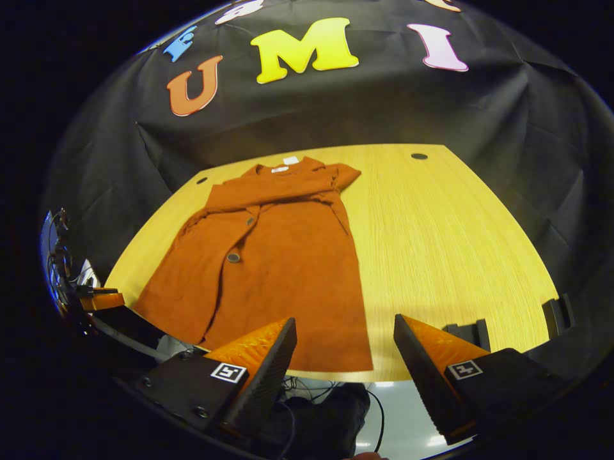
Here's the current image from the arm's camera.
(1) Where in the image do you see the worktop, and how far from the camera (in centimetres)?
Solution: column 445, row 243, 27 cm
(2) Where in the image do you see the garment, and how far from the camera (in centimetres)?
Solution: column 279, row 255, 33 cm
(3) is the camera less than 22 cm away from point column 276, row 365
Write 1 for yes and 0 for no.
Solution: 1
(4) What's the distance from my viewpoint to point column 404, row 248? Round it.
Solution: 29 cm
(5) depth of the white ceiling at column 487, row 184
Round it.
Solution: no white ceiling in view
